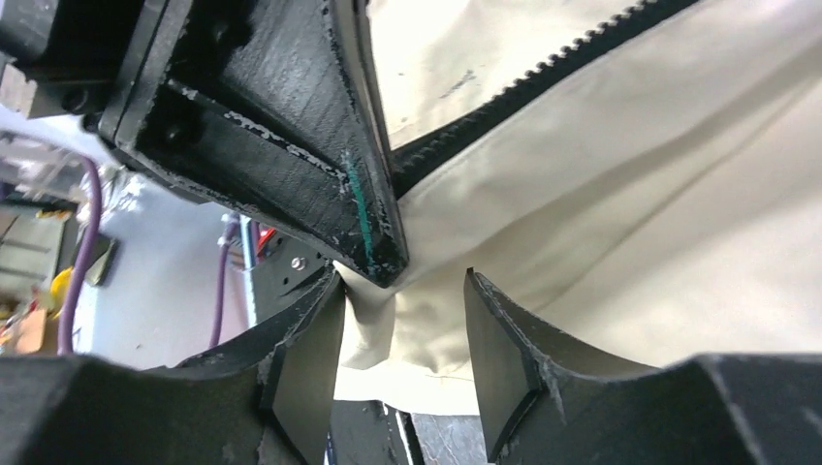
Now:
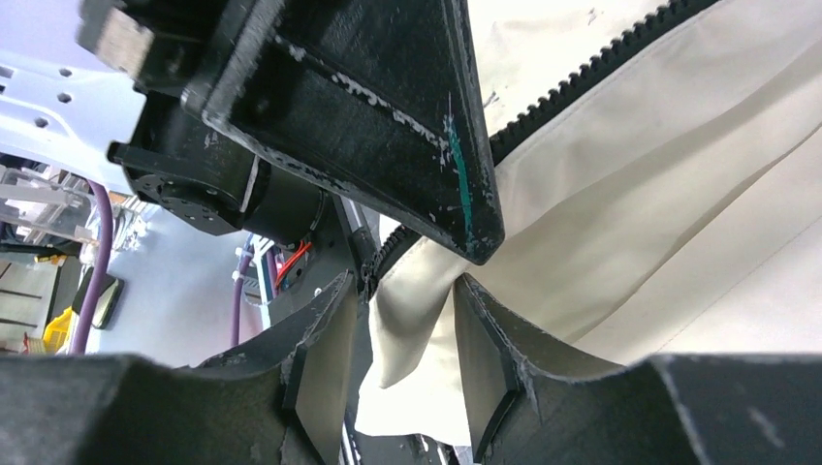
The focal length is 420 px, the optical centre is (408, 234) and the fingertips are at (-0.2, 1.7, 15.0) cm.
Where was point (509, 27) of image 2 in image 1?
[487, 4]
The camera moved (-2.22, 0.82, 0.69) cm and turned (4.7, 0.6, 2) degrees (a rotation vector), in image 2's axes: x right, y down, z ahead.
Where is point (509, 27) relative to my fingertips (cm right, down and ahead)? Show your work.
In image 1: (487, 4)
Lens distortion: small
Without the rotation = (487, 4) rotated by (-4.7, -0.6, -2) degrees = (472, 45)
Shift in x = 472 − 509 = -37 px
Pixels from centre = 472 − 408 = 64 px
Depth = (focal length × move right − pixels from centre × move ahead) / shift = (420 × (-2.22) − 64 × 0.69) / (-37) = (-932.4 − 44.16) / (-37) = -976.56 / (-37) = 26.4 cm
Right of the camera = (x − centre x) × depth / focal length = (509 − 408) × 26.4 / 420 = 6.3 cm
Down from the camera = (y − centre y) × depth / focal length = (27 − 234) × 26.4 / 420 = -13.0 cm
From the fingertips = (right, down, depth) − fingertips = (6.3, -13.0, 26.4) − (-0.2, 1.7, 15.0) = (6.5, -14.7, 11.4) cm
Between the fingers? no
